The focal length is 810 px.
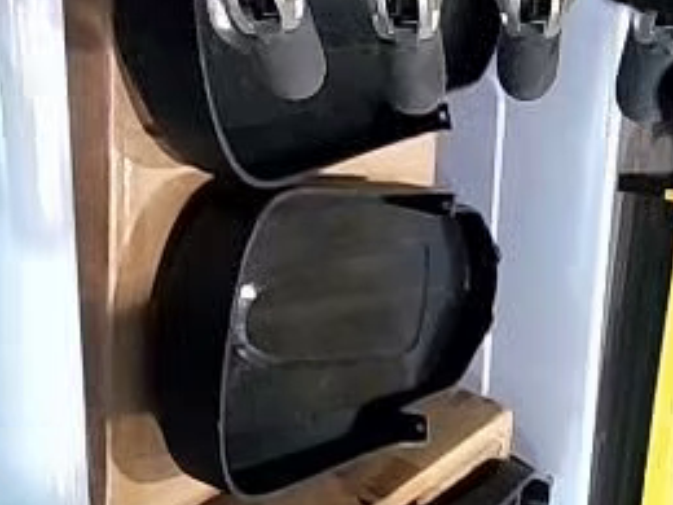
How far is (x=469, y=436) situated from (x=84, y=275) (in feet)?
0.871

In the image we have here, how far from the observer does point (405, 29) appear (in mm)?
170

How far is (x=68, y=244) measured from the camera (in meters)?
0.213

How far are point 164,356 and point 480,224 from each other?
235mm

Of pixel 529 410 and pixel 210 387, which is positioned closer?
pixel 210 387

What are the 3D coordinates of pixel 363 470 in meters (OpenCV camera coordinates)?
(0.015, 0.116, 0.427)

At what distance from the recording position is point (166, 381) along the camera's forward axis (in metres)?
0.321

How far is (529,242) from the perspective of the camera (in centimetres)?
53.9

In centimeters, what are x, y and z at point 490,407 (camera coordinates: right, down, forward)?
(10.0, 10.1, 51.2)

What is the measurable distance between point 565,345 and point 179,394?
30.4cm

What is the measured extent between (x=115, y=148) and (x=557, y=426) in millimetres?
367

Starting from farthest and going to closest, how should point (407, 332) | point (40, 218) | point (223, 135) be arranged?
point (407, 332) → point (223, 135) → point (40, 218)

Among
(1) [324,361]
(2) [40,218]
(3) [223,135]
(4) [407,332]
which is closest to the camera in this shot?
(2) [40,218]

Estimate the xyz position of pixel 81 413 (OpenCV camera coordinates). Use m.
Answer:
(-0.066, 0.043, 0.224)

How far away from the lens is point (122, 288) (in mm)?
310

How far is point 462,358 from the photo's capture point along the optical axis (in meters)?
0.499

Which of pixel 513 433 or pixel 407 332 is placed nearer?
pixel 407 332

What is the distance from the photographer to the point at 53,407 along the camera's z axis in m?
0.216

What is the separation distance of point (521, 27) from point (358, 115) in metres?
0.224

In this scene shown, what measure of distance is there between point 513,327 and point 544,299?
30 millimetres

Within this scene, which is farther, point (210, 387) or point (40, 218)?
point (210, 387)

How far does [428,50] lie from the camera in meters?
0.179

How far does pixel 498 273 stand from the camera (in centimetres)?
54.9
